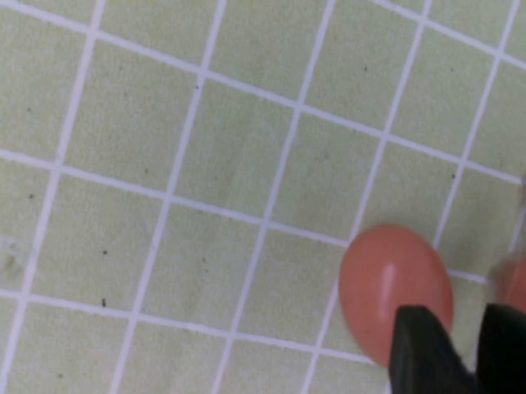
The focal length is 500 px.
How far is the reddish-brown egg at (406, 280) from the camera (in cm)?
20.1
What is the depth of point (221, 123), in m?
0.192
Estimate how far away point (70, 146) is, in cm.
17.9
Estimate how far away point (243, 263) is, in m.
0.205
